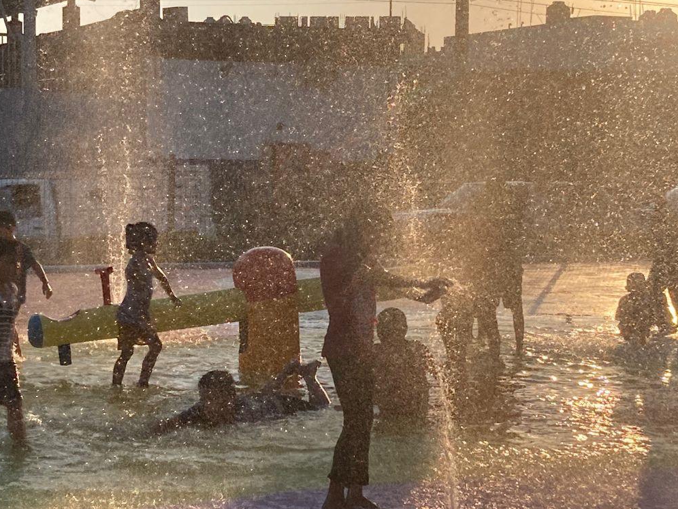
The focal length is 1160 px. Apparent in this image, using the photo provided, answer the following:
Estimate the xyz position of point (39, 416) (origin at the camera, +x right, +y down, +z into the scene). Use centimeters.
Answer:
(-215, 116, 845)

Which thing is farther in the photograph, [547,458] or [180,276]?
[180,276]

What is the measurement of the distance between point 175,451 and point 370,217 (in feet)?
7.49

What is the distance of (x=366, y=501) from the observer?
577 cm

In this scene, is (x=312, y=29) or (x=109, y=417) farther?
(x=312, y=29)

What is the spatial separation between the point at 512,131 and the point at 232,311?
94.0 feet

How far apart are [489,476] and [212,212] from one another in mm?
23835

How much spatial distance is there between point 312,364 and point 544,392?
1965 millimetres

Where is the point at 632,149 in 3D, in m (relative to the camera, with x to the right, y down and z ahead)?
(10.48, -3.75, 41.19)

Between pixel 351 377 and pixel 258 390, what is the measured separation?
3181mm

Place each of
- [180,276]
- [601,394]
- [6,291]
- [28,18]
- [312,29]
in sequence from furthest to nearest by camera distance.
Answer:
[312,29] → [28,18] → [180,276] → [601,394] → [6,291]

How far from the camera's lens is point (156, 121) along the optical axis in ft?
110

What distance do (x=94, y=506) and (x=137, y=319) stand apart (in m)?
3.75

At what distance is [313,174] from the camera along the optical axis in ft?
104

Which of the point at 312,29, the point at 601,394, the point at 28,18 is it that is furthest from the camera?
the point at 312,29

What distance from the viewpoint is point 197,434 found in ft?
25.2

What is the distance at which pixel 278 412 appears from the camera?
8.28 metres

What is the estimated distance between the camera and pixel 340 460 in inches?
226

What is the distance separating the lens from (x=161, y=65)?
110 ft

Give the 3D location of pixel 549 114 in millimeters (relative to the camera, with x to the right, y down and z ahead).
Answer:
(6893, -4604, 37886)

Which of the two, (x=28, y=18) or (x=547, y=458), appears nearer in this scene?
(x=547, y=458)

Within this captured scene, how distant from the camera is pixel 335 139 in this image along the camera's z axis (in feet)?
117

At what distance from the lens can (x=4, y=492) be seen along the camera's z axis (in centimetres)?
623
